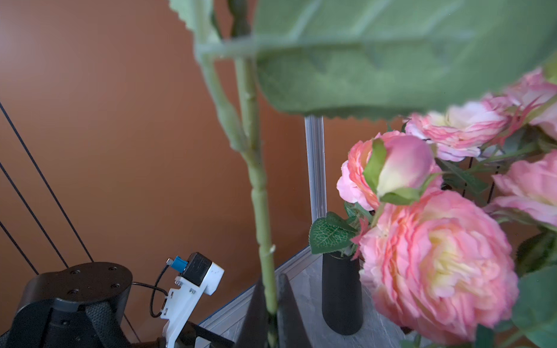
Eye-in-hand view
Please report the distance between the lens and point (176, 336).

The range from the camera to point (176, 336) is 0.220 m.

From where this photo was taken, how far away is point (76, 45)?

Point (76, 45) lies at roughly 0.321 m from the camera.

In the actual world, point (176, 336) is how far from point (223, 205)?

A string stretched from point (176, 336) to point (223, 205) would measure 0.347 m.

